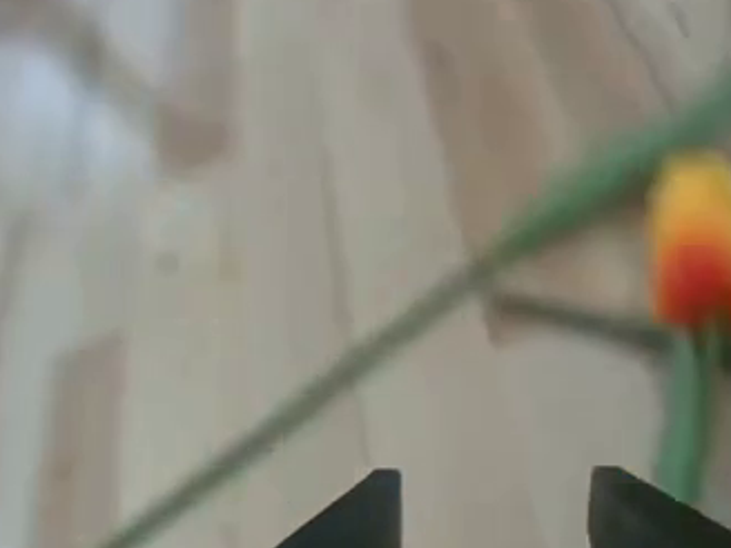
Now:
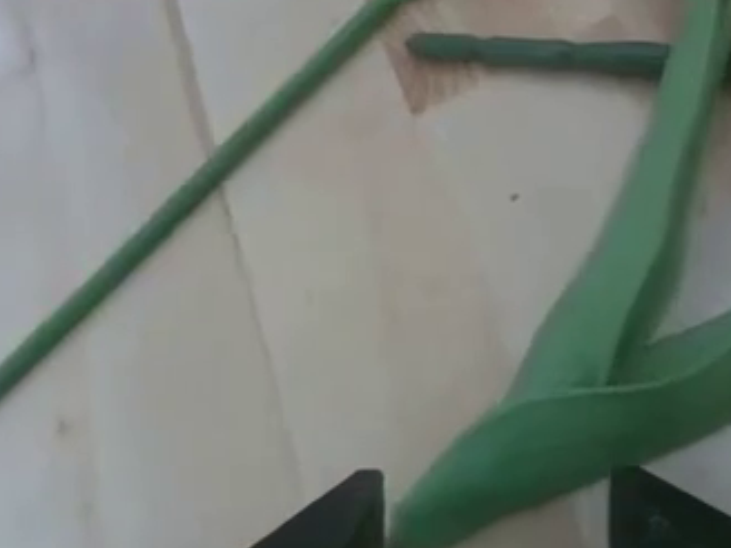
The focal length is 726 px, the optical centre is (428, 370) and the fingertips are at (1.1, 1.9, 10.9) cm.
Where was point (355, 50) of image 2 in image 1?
[459, 299]
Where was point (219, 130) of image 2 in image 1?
[357, 337]
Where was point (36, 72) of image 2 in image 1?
[234, 272]
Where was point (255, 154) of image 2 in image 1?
[379, 365]
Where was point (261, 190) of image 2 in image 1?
[383, 389]
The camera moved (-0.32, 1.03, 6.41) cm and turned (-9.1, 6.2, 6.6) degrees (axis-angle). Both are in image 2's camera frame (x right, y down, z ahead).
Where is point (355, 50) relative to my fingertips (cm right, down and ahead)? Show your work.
Match in image 1: (459, 299)
Lens distortion: small
With the camera's turn undone = (459, 299) rotated by (9.1, -6.2, -6.6) degrees = (365, 181)
Parallax in y = 181 - 50 = 131 px
Pixels from centre = 181 - 370 = -189 px
Depth = (focal length * move down - pixels from centre * move ahead) / parallax = (726 * 1.03 - (-189) * 6.41) / 131 = (747.78 - (-1211.49)) / 131 = 1959.27 / 131 = 15.0 cm
Right of the camera = (x - centre x) * depth / focal length = (355 - 428) * 15.0 / 726 = -1.5 cm
Down from the camera = (y - centre y) * depth / focal length = (50 - 370) * 15.0 / 726 = -6.6 cm
Offset = (right, down, depth) - fingertips = (-1.5, -6.6, 15.0) - (1.1, 1.9, 10.9) = (-2.6, -8.5, 4.1) cm
Would the fingertips close on that exact spot? no
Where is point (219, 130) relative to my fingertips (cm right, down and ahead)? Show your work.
Match in image 1: (357, 337)
Lens distortion: small
With the camera's turn undone = (357, 337) rotated by (9.1, -6.2, -6.6) degrees = (264, 232)
Parallax in y = 232 - 130 = 102 px
Pixels from centre = 232 - 370 = -138 px
Depth = (focal length * move down - pixels from centre * move ahead) / parallax = (726 * 1.03 - (-138) * 6.41) / 102 = (747.78 - (-884.58)) / 102 = 1632.36 / 102 = 16.0 cm
Right of the camera = (x - centre x) * depth / focal length = (219 - 428) * 16.0 / 726 = -4.6 cm
Down from the camera = (y - centre y) * depth / focal length = (130 - 370) * 16.0 / 726 = -5.3 cm
Offset = (right, down, depth) - fingertips = (-4.6, -5.3, 16.0) - (1.1, 1.9, 10.9) = (-5.7, -7.2, 5.1) cm
Would the fingertips close on that exact spot? no
